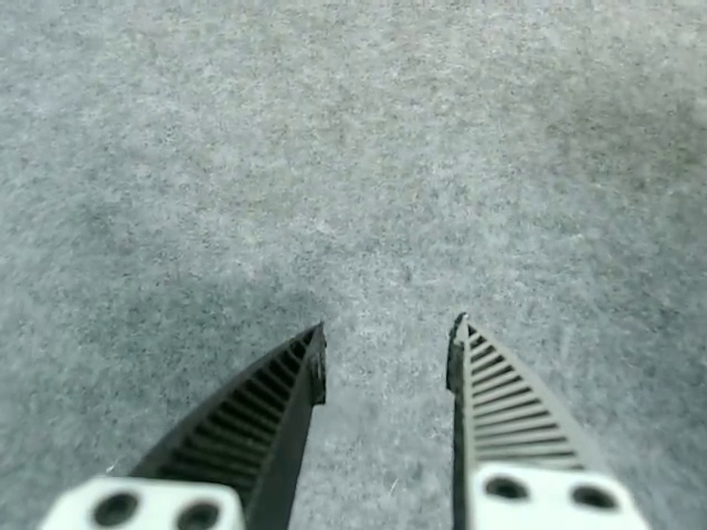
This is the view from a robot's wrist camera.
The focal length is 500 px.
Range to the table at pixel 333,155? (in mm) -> 243 mm
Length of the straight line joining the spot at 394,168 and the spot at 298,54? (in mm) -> 94 mm
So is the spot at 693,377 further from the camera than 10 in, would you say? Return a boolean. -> false
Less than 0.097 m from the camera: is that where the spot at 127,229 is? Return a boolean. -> false
